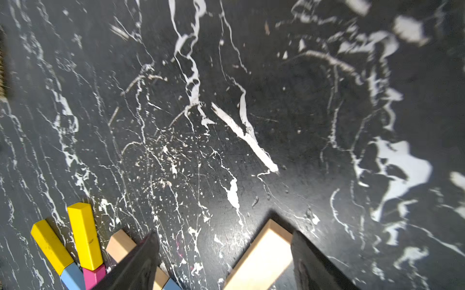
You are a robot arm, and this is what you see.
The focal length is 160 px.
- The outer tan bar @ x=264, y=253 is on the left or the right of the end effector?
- Right.
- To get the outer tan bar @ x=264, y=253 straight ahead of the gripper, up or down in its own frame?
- Down.
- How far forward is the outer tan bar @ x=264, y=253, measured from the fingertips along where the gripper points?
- 2.7 cm.
